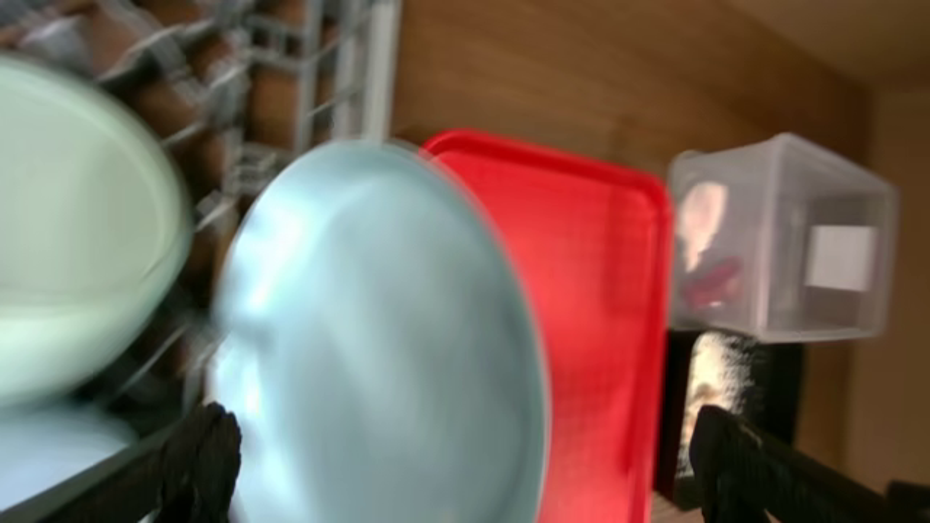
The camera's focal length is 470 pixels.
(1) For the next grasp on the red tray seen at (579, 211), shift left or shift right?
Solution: right
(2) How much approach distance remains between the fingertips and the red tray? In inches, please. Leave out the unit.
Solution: 12.5
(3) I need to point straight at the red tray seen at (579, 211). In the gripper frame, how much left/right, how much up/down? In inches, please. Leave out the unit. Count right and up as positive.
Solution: [3.9, -2.7]
